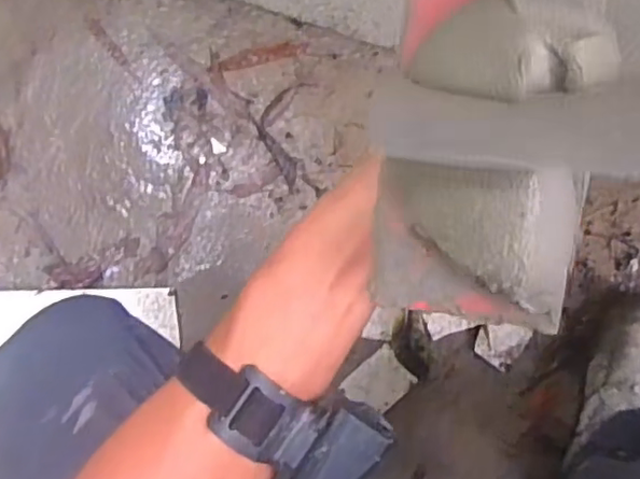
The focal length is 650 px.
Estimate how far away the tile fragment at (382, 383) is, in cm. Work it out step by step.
Edge pixels: (344, 395), (393, 352)
Actual size: about 6.8 cm
Size in the image = sqrt((393 - 344)^2 + (395 - 352)^2) = 65 px
Depth = focal length * actual size / size in the image = 650 * 6.8 / 65 = 68.0 cm
